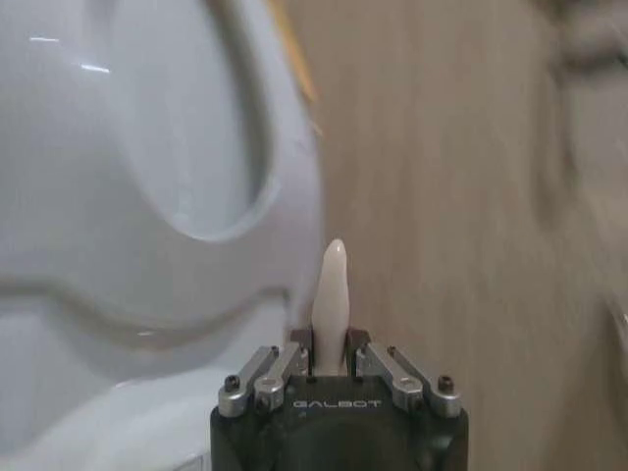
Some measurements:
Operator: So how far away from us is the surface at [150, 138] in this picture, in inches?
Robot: ~12.9 in
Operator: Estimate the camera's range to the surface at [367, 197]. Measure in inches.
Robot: ~29.4 in
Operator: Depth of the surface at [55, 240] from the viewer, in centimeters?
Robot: ~21.3 cm
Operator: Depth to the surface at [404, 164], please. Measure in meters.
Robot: ~0.703 m
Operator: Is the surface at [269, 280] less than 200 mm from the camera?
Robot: no
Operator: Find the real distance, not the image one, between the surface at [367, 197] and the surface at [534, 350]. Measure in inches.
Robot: ~15.5 in
